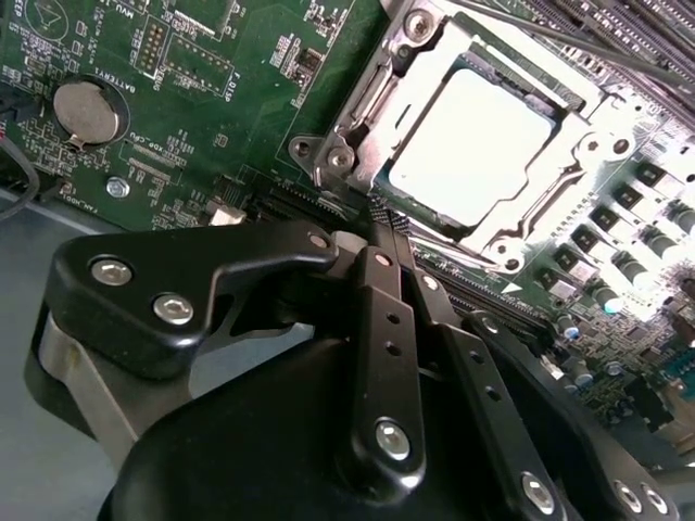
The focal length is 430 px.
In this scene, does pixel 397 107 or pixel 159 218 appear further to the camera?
pixel 159 218

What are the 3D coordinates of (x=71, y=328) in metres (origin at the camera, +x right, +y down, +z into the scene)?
(-0.045, 0.011, 0.070)

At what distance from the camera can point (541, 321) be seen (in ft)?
0.610

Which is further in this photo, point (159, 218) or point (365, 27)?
point (159, 218)

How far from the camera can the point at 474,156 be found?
0.464ft

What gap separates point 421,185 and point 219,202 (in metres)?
0.068

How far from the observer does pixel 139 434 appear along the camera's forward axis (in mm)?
62

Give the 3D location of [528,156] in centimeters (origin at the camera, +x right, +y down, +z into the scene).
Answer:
(6.1, -3.4, 14.2)

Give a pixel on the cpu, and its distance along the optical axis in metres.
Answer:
[472,148], 0.140 metres

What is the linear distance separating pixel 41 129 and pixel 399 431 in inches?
6.11

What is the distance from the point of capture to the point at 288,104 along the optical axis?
0.462ft

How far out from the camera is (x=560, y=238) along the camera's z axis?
167 millimetres

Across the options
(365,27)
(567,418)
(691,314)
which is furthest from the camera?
(691,314)

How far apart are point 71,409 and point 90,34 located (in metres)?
0.113

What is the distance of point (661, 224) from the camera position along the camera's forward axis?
163mm

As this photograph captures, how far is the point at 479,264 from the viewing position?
17.0 cm

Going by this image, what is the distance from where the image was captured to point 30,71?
0.447ft

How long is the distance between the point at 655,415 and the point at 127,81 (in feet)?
0.831
